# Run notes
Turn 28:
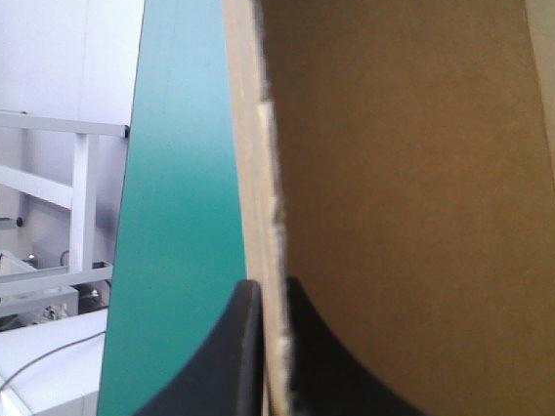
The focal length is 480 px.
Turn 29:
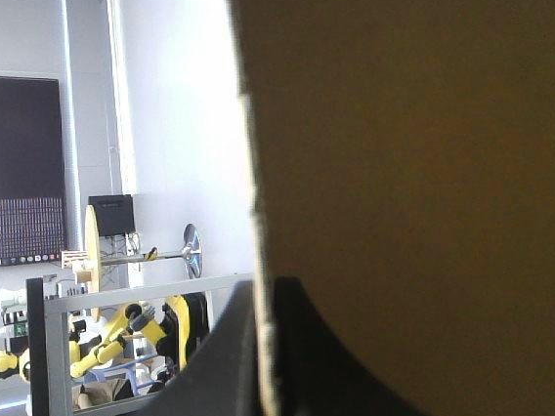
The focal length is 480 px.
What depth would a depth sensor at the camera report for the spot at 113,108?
462 cm
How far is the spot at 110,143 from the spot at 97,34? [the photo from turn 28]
51 cm
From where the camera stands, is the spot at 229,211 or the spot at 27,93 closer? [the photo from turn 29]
the spot at 229,211
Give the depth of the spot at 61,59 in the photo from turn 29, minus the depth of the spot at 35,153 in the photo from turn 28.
183 cm
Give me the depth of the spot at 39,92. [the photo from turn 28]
252 cm
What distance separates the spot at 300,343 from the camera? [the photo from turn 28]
9 cm
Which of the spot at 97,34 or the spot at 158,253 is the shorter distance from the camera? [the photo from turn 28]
the spot at 158,253
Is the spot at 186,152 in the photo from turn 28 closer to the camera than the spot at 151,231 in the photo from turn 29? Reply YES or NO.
YES
